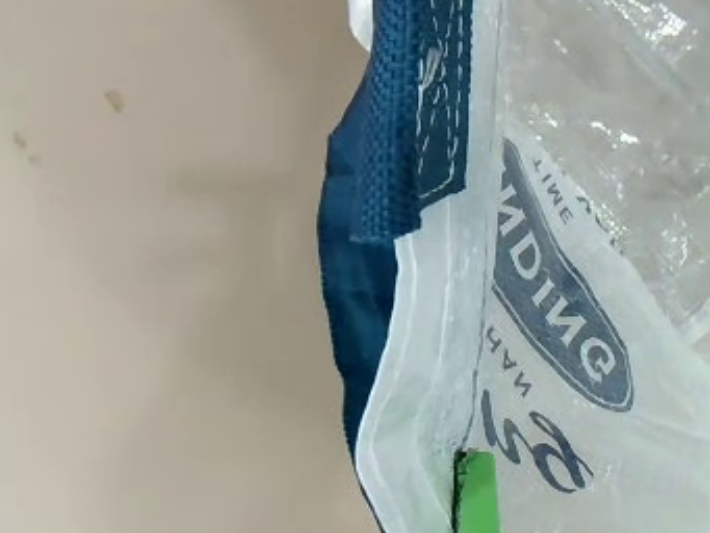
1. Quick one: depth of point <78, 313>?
0.368 m
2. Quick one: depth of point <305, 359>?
0.373 m
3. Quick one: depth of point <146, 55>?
0.352 m
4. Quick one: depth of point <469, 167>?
0.116 m
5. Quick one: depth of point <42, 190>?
0.359 m
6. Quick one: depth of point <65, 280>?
0.365 m
